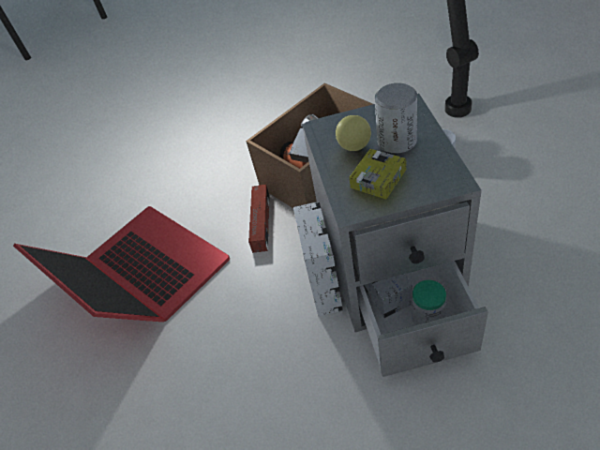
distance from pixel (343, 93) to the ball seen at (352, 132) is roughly 0.52 m
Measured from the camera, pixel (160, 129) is 1.77 m away.
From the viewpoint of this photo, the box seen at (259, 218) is 1.37 m away.
